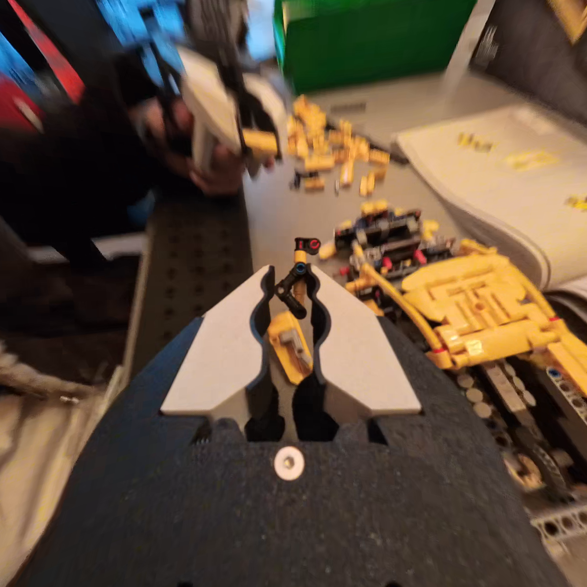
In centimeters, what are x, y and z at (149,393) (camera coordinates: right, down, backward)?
(-3.9, 2.7, -6.7)

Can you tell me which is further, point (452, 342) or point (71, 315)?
point (71, 315)

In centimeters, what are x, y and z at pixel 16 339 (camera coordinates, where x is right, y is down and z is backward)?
(-20.5, 3.4, -18.3)

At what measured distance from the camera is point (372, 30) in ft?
1.191

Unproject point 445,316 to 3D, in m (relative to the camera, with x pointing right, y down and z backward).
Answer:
(0.086, 0.013, -0.139)

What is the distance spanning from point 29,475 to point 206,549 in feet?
0.768

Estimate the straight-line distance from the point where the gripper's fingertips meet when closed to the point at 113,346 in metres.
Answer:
0.212

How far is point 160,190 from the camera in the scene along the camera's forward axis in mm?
299

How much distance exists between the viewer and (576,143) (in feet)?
0.966

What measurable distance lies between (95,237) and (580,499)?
509mm

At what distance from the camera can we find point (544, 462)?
0.131 meters

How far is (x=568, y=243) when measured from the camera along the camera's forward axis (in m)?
0.199

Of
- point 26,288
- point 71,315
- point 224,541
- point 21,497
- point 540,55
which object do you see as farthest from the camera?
point 540,55

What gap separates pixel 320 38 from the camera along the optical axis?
1.197 feet

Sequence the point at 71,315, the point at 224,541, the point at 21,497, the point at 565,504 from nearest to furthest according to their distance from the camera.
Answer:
the point at 224,541
the point at 565,504
the point at 21,497
the point at 71,315

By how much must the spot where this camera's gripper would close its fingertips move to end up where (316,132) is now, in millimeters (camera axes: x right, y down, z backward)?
(35, -222, -210)

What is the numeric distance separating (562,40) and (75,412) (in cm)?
66.8

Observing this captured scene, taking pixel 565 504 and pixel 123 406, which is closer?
pixel 123 406

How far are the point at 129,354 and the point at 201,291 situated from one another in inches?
3.16

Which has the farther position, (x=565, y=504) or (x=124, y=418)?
(x=565, y=504)

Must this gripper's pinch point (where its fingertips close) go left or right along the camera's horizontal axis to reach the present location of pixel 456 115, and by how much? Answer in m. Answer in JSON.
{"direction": "right", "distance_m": 0.236}

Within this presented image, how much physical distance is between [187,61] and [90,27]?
114.5 centimetres

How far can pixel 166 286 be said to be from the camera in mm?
222

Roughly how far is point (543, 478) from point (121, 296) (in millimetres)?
383

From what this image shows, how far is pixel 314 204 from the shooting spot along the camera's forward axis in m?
0.294

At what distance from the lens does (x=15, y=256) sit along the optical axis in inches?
7.79

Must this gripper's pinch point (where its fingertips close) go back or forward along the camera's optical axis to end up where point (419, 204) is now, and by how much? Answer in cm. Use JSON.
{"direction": "forward", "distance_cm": 12.4}
